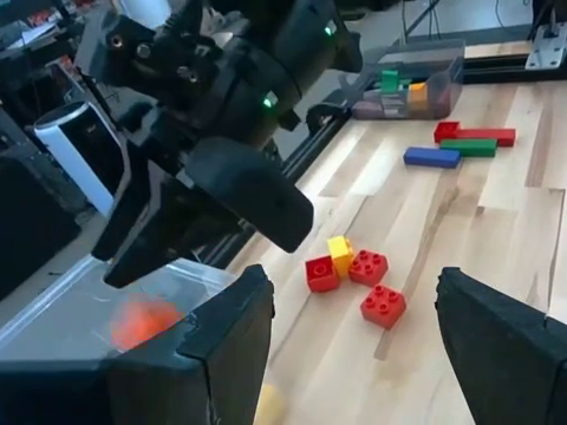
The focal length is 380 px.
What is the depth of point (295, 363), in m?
0.367
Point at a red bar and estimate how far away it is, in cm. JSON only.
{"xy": [504, 135], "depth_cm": 52.1}
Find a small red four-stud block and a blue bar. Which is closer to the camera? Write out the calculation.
Small red four-stud block: at (384, 305), depth ≈ 36.2 cm
Blue bar: at (431, 157), depth ≈ 53.1 cm
Depths: 36.2 < 53.1
Closer to the camera: small red four-stud block
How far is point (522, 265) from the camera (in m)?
0.379
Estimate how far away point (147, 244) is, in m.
0.206
